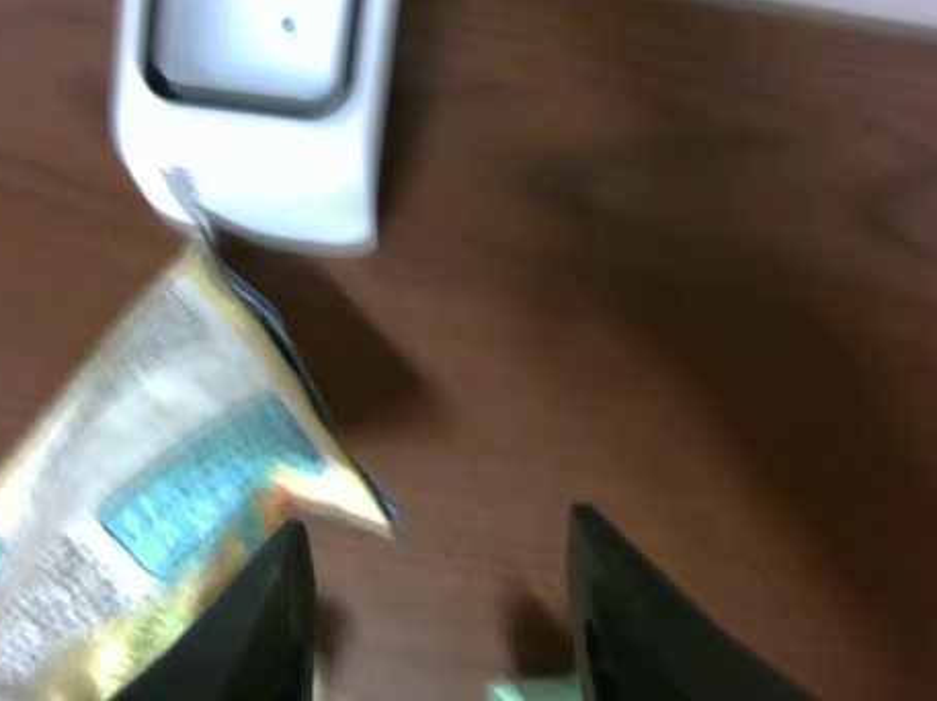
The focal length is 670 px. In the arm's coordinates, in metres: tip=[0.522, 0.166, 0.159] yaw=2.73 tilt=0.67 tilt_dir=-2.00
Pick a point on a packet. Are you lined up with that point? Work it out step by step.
Packet: at (148, 484)
Going straight down, the gripper lands at: (415, 524)
Error right in the image: about -0.073 m
Error up in the image: about 0.013 m
Image right, in the arm's axes = (cos(yaw), sin(yaw)) = (cos(2.73), sin(2.73)) = (-0.916, 0.400)
Image up, in the arm's axes = (-sin(yaw), cos(yaw)) = (-0.400, -0.916)
Move = error right * image right + error up * image up = -0.073 * (-0.916, 0.400) + 0.013 * (-0.400, -0.916) = (0.062, -0.041) m
Target = tip + move = (0.522, 0.166) + (0.062, -0.041) = (0.584, 0.125) m
Length of the move = sqrt(0.062^2 + (-0.041)^2) = 0.074 m
Lined up (within 0.02 m)? 0.074 >= 0.02, so no
